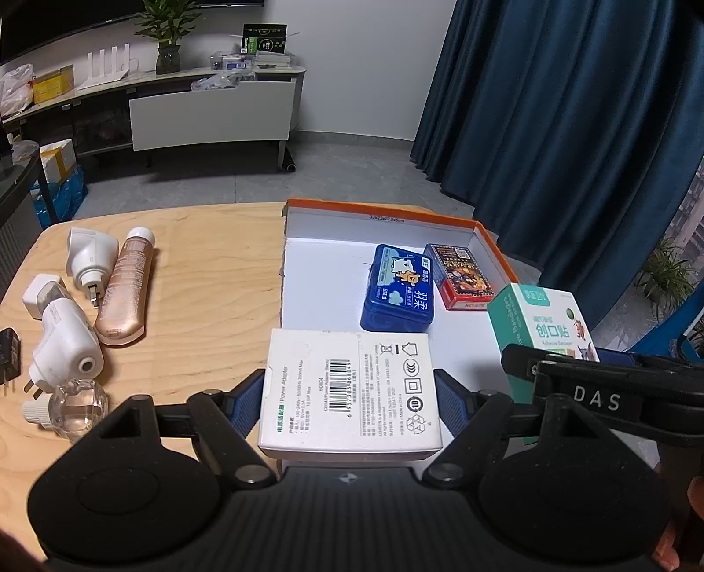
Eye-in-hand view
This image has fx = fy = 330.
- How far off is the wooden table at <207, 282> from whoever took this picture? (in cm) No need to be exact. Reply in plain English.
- Approximately 29 cm.
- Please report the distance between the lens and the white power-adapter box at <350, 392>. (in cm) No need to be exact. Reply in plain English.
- Approximately 13 cm.
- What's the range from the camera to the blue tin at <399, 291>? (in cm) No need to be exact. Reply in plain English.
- Around 28 cm.
